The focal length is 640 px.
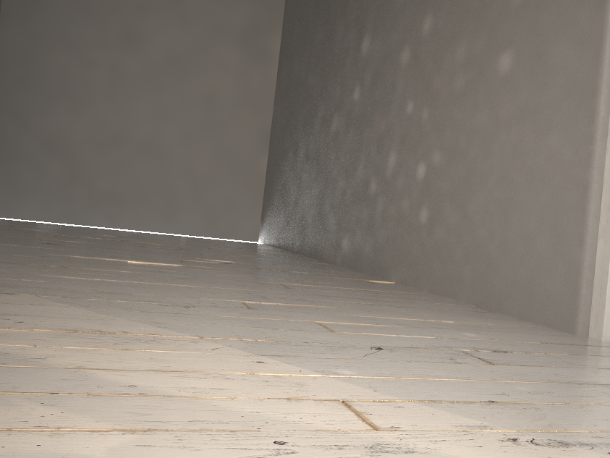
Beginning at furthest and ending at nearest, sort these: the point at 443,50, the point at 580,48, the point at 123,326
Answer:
the point at 443,50 → the point at 580,48 → the point at 123,326

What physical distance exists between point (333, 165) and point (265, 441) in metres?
3.92

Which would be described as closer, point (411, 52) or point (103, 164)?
point (411, 52)

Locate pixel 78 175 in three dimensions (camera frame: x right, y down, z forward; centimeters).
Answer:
(-212, -50, 591)

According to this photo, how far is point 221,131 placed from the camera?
6332 mm

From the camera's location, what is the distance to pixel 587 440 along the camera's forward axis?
3.63ft

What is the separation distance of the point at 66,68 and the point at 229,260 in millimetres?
3074

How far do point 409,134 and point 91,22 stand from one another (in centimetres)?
368

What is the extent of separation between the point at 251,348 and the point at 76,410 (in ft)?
1.98

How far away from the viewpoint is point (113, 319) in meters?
1.67

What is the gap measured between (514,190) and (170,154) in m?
4.11

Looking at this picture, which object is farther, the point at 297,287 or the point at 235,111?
the point at 235,111

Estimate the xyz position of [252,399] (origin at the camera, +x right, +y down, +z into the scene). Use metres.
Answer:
(-0.09, 0.29, 1.11)

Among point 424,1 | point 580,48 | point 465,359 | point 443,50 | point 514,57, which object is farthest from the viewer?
point 424,1

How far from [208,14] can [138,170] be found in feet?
5.57

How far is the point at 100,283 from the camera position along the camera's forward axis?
228 cm

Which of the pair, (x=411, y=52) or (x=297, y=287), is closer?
(x=297, y=287)

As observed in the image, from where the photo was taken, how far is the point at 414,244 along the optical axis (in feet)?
11.5

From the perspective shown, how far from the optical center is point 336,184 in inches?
183

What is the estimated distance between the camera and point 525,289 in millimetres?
2630

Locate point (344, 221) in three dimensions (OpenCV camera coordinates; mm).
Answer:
(271, -57, 4460)

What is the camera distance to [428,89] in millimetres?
3519

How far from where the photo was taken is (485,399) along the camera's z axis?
129cm
